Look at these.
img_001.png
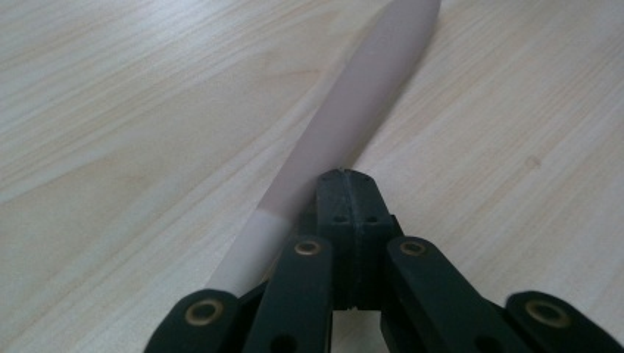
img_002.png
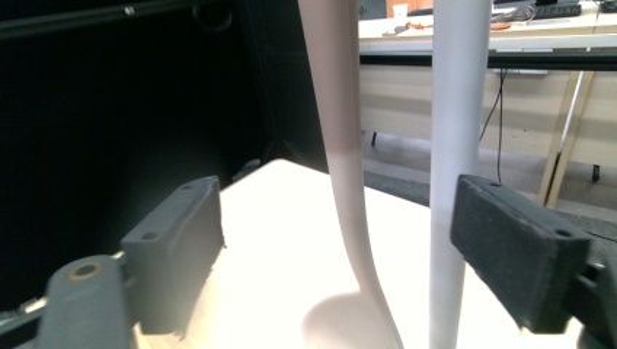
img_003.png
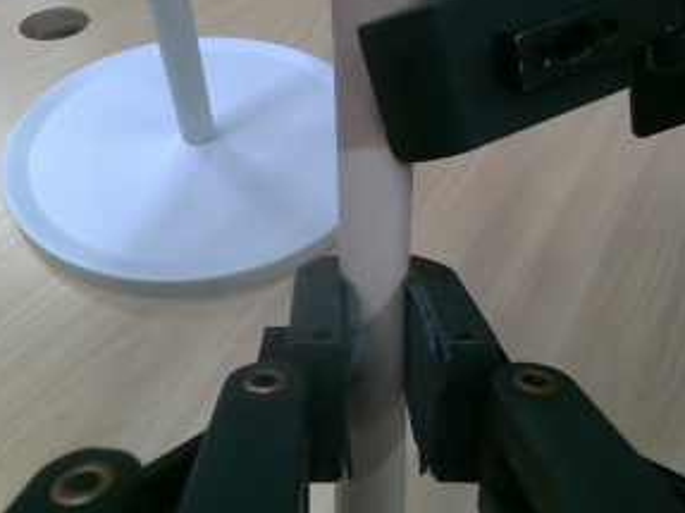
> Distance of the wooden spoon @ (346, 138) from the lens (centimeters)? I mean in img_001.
10.0 centimeters.
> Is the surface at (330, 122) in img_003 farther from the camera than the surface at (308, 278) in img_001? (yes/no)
Yes.
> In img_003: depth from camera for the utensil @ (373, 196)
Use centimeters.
8.6 centimeters.
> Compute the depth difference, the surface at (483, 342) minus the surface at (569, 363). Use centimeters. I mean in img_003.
-15.2 centimeters.
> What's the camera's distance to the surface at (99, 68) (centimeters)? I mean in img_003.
33.0 centimeters.
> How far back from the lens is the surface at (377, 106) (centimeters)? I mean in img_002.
171.7 centimeters.
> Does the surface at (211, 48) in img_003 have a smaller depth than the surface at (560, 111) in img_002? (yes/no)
Yes.
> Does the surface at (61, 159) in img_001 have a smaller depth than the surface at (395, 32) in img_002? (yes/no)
Yes.
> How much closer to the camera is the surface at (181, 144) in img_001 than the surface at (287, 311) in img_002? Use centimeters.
26.9 centimeters.
